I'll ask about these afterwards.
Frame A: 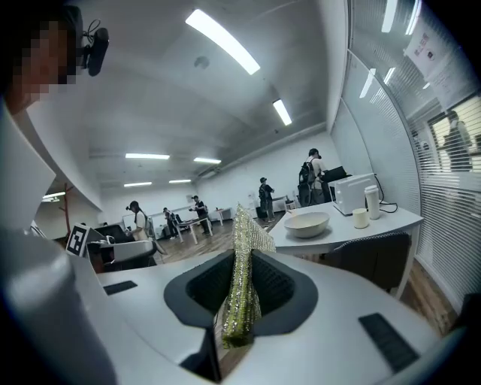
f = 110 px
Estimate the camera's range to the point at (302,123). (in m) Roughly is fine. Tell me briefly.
3.6 m, roughly.

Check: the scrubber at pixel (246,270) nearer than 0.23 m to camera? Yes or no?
yes

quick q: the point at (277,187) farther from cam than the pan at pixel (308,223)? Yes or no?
yes

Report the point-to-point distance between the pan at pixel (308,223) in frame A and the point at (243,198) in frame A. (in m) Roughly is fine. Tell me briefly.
4.7 m

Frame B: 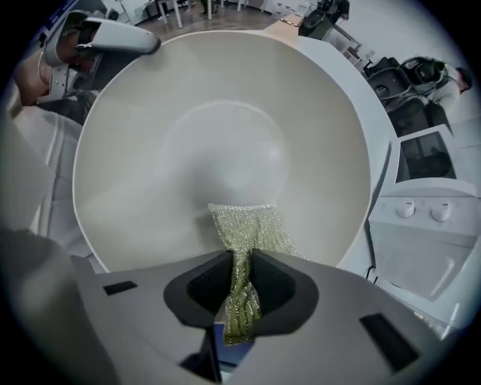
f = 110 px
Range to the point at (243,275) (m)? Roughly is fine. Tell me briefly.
Close to 0.1 m.

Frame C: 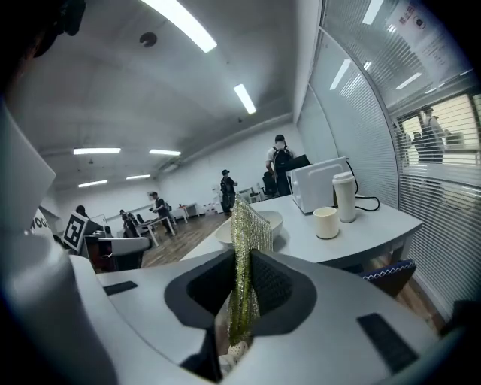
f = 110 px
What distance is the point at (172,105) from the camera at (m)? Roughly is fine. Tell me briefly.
Roughly 2.3 m from the viewpoint.

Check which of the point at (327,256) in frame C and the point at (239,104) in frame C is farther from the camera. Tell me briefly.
the point at (239,104) in frame C

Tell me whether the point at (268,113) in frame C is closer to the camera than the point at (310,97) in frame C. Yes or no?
no

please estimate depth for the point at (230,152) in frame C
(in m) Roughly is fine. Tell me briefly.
4.5 m or so.

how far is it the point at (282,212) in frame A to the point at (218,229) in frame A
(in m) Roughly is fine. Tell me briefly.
It comes to 2.7 m.

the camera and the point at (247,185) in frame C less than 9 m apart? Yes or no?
yes

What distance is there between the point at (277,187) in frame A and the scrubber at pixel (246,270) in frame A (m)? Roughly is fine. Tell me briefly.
Just about 4.7 m.

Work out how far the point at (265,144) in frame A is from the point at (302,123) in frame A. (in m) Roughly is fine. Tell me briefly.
They're about 1.7 m apart.

